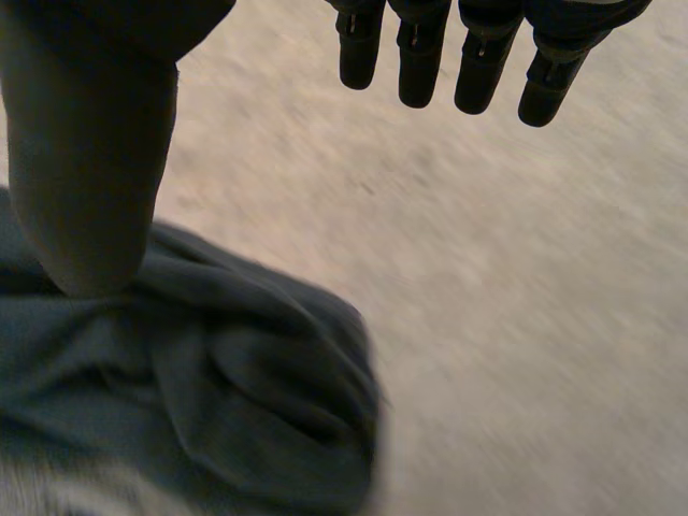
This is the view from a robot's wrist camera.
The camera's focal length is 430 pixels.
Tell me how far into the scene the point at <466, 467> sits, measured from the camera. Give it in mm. 676
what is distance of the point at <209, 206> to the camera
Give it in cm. 58.8
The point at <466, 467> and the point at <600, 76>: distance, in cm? 60.4
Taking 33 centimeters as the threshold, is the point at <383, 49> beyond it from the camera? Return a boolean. true
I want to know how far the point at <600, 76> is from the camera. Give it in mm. 549
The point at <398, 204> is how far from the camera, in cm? 58.6
